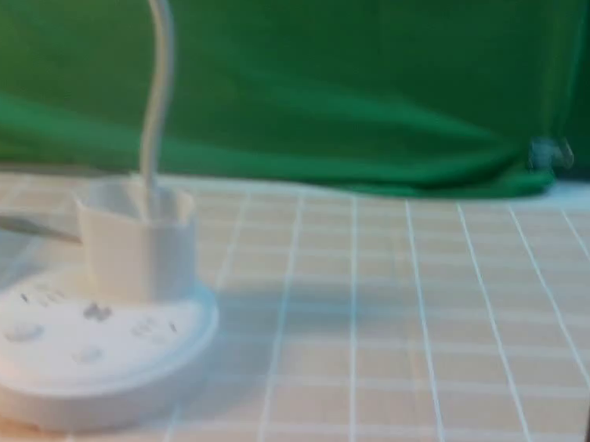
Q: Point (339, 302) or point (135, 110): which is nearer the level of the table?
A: point (339, 302)
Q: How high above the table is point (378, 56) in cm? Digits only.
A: 12.2
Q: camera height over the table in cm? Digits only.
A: 27.6
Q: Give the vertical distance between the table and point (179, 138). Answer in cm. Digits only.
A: 3.5
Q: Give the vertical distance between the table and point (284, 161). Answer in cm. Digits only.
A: 2.0
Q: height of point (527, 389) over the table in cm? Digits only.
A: 0.0
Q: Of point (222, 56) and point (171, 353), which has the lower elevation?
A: point (171, 353)
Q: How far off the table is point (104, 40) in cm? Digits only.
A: 11.8
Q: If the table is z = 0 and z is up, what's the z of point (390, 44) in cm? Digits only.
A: 13.3
